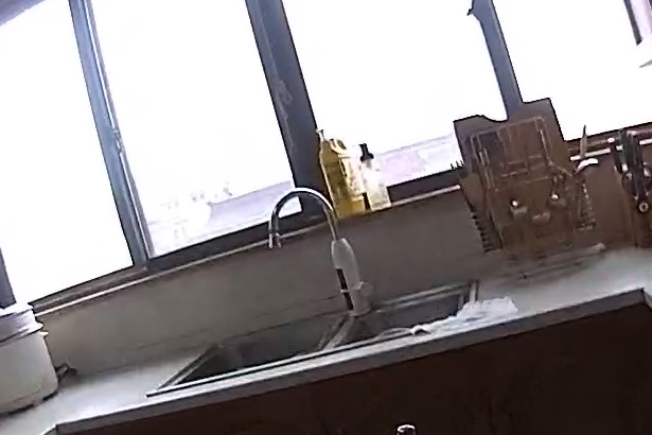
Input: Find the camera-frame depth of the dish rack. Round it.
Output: Approximately 1.6 m.
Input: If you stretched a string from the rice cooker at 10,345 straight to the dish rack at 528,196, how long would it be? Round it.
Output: Estimated: 1.6 m.
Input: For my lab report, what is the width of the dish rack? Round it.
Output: 0.3 m wide.
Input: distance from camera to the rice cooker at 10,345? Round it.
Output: 1.8 m.
